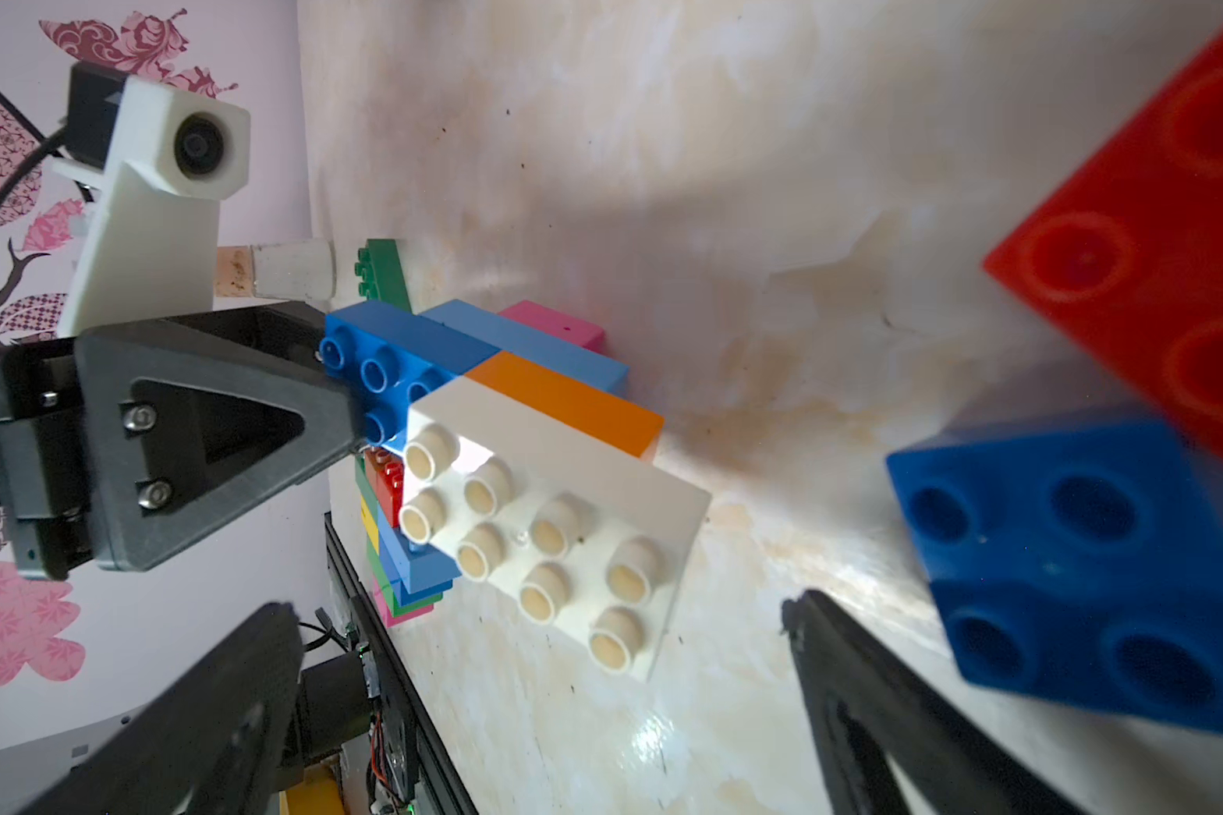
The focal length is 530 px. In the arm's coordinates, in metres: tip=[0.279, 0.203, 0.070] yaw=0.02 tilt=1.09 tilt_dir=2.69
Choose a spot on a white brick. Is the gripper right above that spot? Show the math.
White brick: pixel (544, 527)
Going straight down, the gripper lands at: (589, 617)
Gap right in the picture ≈ -0.008 m
Gap up in the picture ≈ 0.015 m
Picture right, in the arm's axes = (cos(yaw), sin(yaw)) = (cos(0.02), sin(0.02)) = (1.000, 0.020)
Picture up, in the arm's axes = (-sin(yaw), cos(yaw)) = (-0.020, 1.000)
Move = gap right × picture right + gap up × picture up = -0.008 × (1.000, 0.020) + 0.015 × (-0.020, 1.000) = (-0.008, 0.015) m
Target = tip + move = (0.279, 0.203) + (-0.008, 0.015) = (0.271, 0.218) m
Length of the move = √((-0.008)² + 0.015²) = 0.017 m
Lined up (within 0.02 m)? 0.017 < 0.02, so yes
